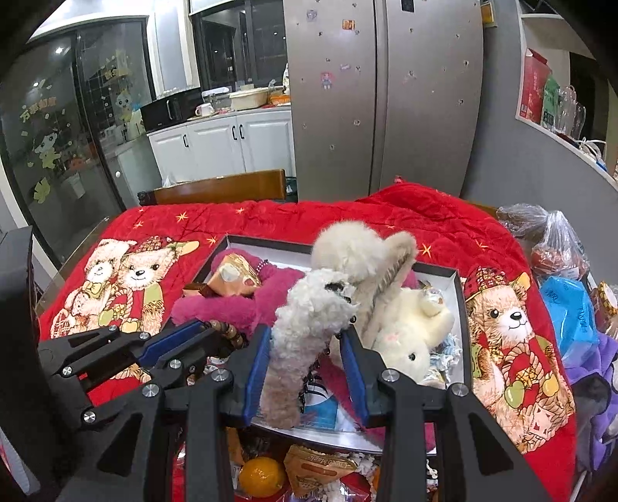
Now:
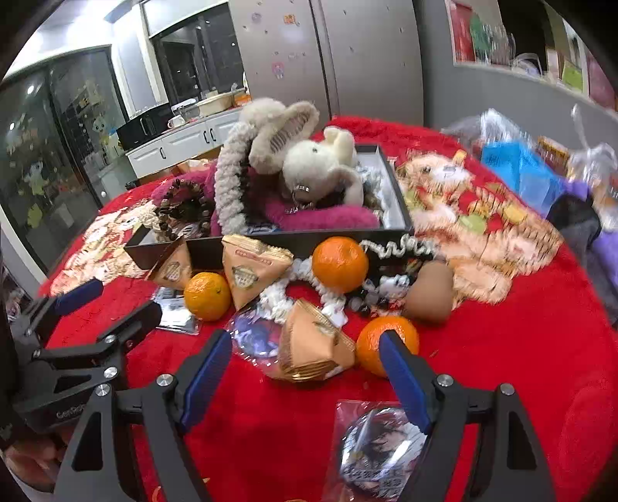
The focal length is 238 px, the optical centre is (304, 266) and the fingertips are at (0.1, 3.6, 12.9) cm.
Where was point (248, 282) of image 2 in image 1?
[311, 487]
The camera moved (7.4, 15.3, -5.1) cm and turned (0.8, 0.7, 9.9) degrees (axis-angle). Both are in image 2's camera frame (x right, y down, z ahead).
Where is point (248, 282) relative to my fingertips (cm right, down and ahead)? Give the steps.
Match in image 1: (311, 487)
Lens distortion: too large to triangulate
Depth by eye ≈ 17.1 cm
Right of the camera = (x − centre x) × depth / focal length = (248 − 304) × 17.1 / 238 = -4.0 cm
Down from the camera = (y − centre y) × depth / focal length = (282 − 266) × 17.1 / 238 = 1.1 cm
Offset = (right, down, depth) − fingertips = (-4.0, 1.1, 17.1) − (0.1, 3.6, 12.9) = (-4.1, -2.5, 4.2) cm
Would closing now pinch that exact spot? no
